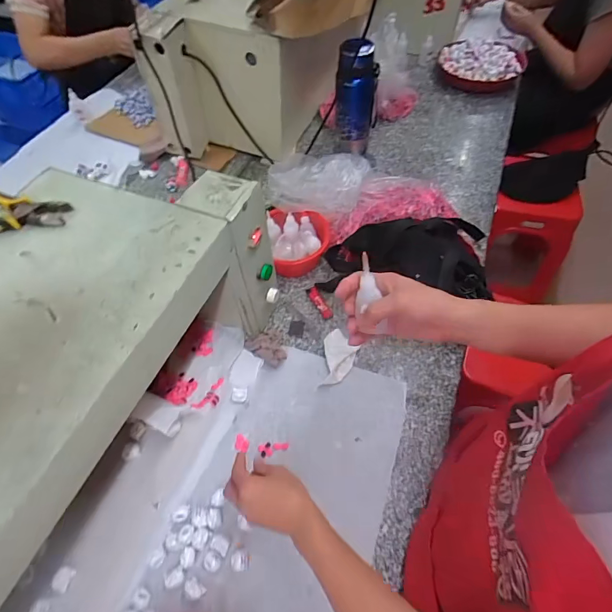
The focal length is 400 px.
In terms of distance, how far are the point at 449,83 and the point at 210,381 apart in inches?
42.45

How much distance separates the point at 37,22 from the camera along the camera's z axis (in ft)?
3.762

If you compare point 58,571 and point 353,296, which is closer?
point 353,296

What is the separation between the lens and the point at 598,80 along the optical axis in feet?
3.960

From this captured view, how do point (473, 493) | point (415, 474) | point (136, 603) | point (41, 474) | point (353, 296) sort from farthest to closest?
point (415, 474), point (136, 603), point (353, 296), point (473, 493), point (41, 474)

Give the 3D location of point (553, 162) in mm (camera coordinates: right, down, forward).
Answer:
(836, -486, 1341)

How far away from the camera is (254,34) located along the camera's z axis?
77.8 centimetres

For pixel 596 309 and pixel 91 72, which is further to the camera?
pixel 91 72

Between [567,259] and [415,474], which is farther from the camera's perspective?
[567,259]

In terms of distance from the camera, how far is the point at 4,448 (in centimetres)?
33.9

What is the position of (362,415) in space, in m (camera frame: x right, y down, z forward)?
(0.091, 0.177, 0.642)

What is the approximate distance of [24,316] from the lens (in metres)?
0.422

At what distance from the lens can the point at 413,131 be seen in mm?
1056

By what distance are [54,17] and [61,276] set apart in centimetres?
125.2

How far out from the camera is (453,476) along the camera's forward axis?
44.9 centimetres

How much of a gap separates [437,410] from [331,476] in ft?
0.657

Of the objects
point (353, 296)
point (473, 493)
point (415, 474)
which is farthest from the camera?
point (415, 474)

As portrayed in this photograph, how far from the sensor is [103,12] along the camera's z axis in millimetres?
1326

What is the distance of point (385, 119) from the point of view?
1.077 m

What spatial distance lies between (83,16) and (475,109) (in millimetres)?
1247

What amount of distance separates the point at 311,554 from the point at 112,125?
118.3cm

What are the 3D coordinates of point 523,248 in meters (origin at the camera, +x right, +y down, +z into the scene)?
(0.948, -0.251, 1.729)

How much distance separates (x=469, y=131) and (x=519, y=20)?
1.807 ft
